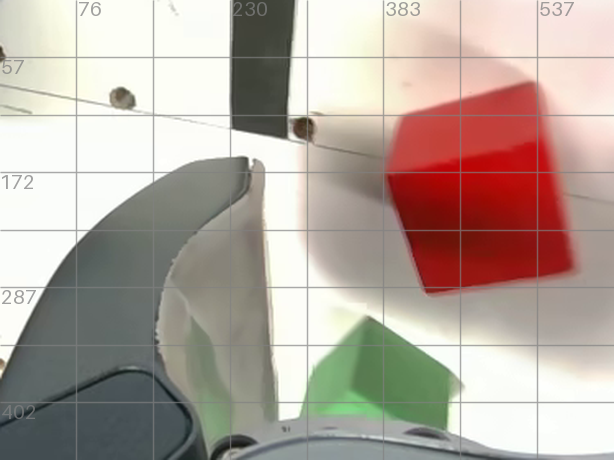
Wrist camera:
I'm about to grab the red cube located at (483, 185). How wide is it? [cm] 4.0 centimetres
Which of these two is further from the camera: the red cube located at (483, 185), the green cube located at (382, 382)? The green cube
